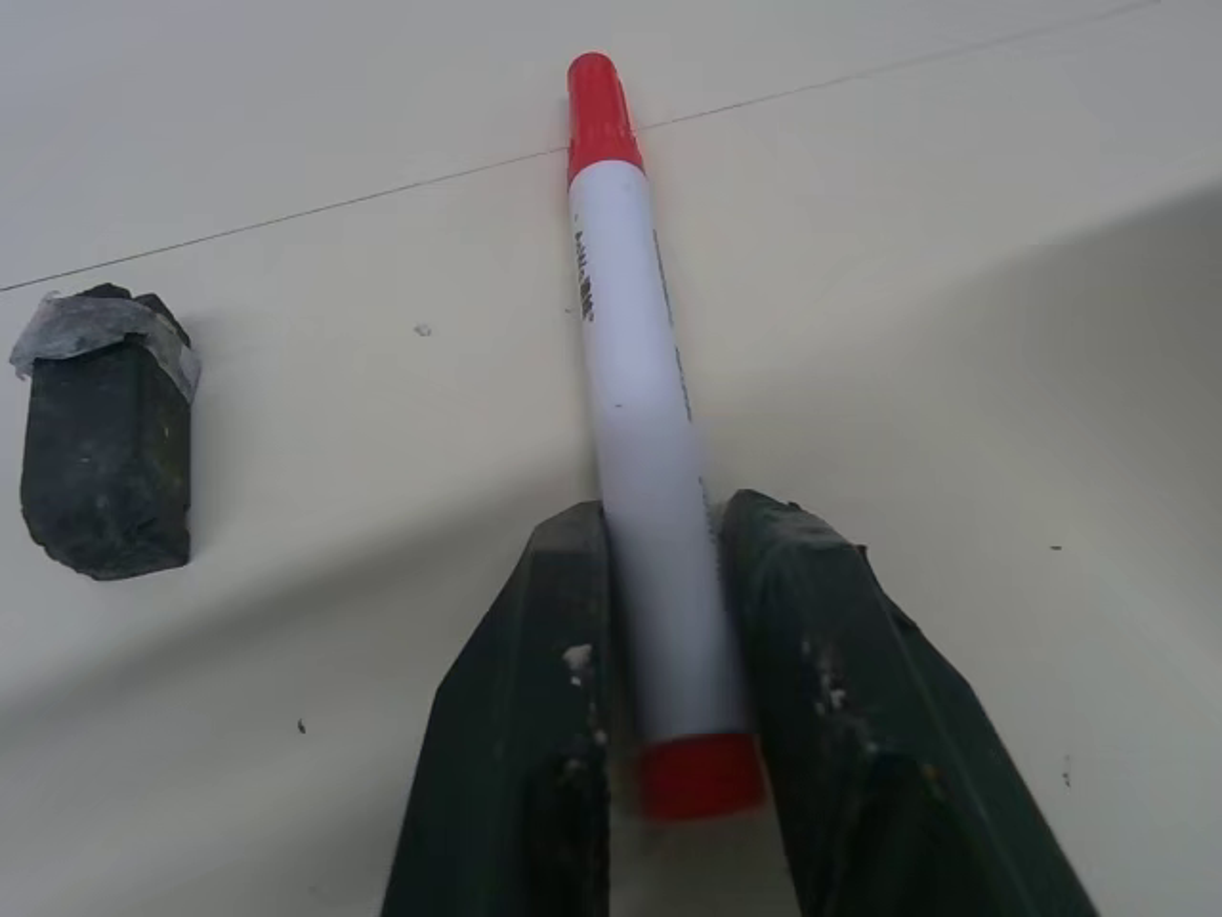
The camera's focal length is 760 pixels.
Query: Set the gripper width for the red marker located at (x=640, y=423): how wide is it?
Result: 1.4 centimeters
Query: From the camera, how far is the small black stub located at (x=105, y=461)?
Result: 9.2 centimeters
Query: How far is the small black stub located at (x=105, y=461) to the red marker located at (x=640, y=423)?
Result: 6.7 centimeters
